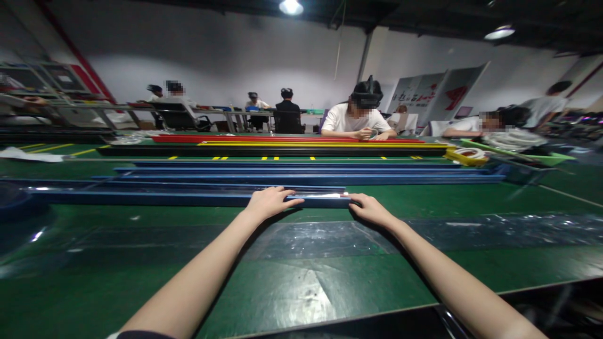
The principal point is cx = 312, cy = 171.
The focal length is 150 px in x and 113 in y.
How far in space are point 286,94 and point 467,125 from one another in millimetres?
2811

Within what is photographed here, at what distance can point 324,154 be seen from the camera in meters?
0.768

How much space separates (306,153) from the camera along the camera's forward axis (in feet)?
2.524

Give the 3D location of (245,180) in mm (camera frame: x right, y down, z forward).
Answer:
(-195, 36, 433)

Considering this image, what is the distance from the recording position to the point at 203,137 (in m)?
0.877

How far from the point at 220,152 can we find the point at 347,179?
2.110 ft

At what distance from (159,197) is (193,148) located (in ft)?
1.876

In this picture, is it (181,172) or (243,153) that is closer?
(181,172)

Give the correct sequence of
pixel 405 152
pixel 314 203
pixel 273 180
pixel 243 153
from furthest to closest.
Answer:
pixel 405 152
pixel 243 153
pixel 273 180
pixel 314 203

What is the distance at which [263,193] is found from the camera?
0.331 m

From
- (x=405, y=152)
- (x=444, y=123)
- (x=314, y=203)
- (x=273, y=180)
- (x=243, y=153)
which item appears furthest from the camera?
(x=444, y=123)

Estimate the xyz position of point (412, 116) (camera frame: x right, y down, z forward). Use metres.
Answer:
(2.308, -1.693, 3.464)

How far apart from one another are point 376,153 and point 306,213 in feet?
2.064

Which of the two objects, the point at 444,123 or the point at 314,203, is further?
the point at 444,123

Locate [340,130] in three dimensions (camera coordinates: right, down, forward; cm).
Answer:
(22.8, -45.3, 123.9)

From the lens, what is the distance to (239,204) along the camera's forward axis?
0.369 m

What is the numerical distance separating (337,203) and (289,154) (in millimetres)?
476

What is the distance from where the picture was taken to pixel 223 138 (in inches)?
33.98

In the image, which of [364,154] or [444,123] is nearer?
[364,154]

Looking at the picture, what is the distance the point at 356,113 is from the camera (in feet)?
3.823

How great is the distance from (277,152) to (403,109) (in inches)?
142.96

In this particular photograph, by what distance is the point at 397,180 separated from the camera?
51.4 centimetres

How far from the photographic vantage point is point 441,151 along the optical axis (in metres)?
0.899
